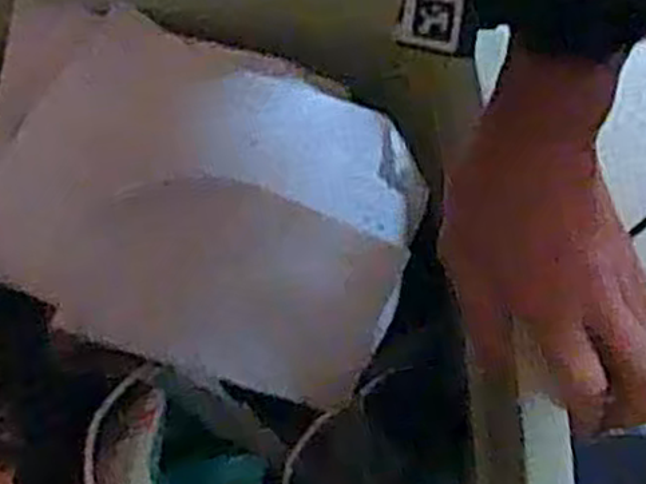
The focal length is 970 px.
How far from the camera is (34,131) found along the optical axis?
1.683 ft

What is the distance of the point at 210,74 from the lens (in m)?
0.52

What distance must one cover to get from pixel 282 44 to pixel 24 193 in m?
0.16

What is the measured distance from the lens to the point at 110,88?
516 millimetres

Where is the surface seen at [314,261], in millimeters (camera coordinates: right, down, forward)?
(-4, 10, 501)

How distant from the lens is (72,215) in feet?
1.65

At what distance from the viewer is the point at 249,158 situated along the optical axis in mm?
509

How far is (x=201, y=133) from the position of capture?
1.678 ft

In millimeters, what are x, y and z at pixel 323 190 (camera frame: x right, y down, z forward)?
(1, -26, 509)

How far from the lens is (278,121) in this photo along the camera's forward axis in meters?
0.52

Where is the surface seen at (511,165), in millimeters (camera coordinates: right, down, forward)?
(79, -32, 404)

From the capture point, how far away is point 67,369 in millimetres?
538

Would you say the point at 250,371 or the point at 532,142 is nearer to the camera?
the point at 532,142

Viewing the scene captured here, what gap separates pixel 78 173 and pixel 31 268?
0.05 m

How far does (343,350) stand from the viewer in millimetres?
501

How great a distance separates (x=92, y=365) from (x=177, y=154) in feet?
0.41

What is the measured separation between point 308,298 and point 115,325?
9.6cm

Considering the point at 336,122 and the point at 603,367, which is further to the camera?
the point at 336,122

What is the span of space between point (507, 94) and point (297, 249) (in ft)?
0.49

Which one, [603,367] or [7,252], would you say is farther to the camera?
[7,252]
